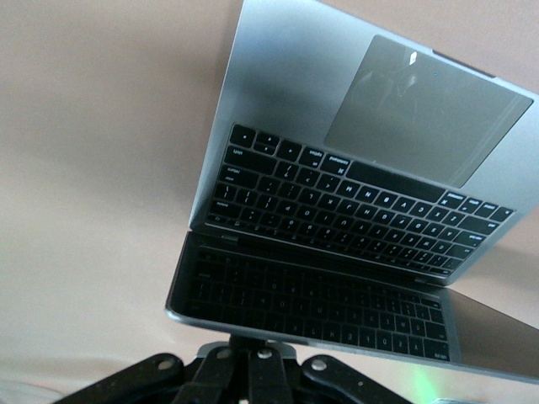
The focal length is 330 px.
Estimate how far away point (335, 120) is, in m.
0.24
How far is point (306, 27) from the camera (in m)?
0.20
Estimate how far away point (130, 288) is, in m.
0.36
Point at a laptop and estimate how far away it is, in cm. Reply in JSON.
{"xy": [371, 160], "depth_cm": 26.5}
